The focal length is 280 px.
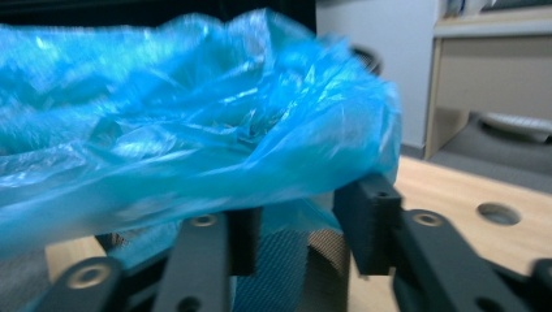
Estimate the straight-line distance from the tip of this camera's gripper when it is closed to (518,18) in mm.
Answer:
1494

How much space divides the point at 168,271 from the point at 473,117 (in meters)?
2.366

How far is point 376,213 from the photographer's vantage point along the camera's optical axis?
0.073m

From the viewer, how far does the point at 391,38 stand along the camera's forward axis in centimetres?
147.6

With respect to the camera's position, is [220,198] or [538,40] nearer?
[220,198]

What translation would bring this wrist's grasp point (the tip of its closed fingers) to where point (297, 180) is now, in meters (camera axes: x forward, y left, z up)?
(-0.030, 0.002, 0.000)

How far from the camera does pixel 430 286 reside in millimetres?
54

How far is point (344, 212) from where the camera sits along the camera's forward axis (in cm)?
9.0

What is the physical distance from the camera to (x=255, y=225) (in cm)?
8.0

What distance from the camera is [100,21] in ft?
3.698

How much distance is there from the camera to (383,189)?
0.251ft

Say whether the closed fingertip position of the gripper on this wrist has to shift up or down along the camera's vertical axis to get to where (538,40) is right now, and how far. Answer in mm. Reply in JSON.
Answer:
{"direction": "up", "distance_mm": 449}

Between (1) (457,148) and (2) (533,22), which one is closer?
(2) (533,22)

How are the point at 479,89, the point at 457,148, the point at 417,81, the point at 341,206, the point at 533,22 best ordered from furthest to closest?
the point at 457,148
the point at 417,81
the point at 479,89
the point at 533,22
the point at 341,206

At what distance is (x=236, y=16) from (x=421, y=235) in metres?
1.682

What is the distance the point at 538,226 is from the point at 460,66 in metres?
1.204

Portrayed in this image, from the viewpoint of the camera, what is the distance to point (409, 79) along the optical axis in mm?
1501

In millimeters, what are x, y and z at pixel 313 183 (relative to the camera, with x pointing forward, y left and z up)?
(83, -11, -8)

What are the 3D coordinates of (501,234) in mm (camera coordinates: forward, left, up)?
(365, -294, -103)

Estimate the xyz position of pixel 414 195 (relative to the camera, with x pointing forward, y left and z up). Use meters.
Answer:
(0.459, -0.227, -0.065)

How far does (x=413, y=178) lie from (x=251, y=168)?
492mm

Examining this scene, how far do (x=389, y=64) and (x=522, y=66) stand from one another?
56.5cm

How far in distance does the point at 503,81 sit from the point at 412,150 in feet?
1.844

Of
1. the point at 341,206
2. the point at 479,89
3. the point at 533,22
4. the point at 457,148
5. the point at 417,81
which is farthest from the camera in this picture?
the point at 457,148

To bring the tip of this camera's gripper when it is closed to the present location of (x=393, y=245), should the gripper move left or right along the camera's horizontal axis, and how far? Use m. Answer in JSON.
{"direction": "right", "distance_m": 0.021}

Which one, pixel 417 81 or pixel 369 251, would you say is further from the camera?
pixel 417 81

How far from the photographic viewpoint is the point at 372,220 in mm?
74
